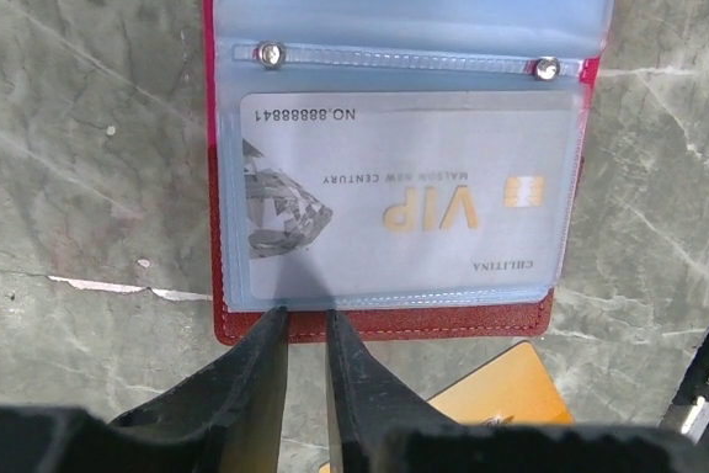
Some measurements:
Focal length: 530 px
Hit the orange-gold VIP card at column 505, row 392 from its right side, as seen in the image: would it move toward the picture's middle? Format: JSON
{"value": "yes"}
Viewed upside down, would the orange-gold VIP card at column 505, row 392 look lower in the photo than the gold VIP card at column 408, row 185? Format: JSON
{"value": "no"}
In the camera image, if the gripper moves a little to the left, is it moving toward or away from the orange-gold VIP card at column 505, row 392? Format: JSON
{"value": "away from"}
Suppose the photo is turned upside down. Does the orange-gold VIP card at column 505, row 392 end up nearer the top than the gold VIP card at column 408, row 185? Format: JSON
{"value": "yes"}
